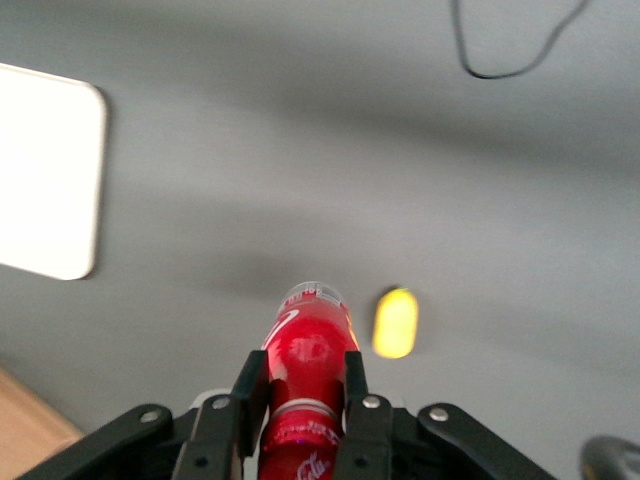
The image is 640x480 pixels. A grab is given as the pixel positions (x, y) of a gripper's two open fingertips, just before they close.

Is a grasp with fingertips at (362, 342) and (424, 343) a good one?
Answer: Yes

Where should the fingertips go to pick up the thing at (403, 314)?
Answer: [[368, 318], [420, 322]]

